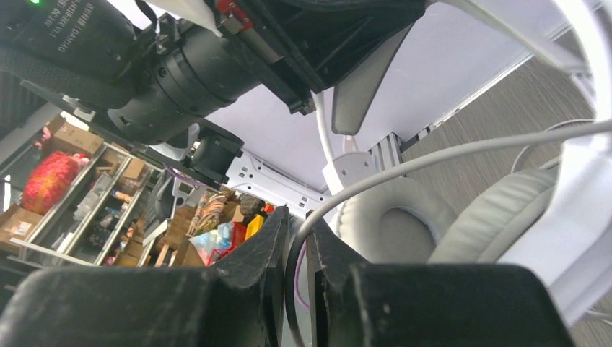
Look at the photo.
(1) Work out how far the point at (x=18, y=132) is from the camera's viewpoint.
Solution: 354 cm
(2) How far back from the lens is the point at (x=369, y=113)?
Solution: 73 cm
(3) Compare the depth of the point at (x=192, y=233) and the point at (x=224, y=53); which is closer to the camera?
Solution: the point at (x=224, y=53)
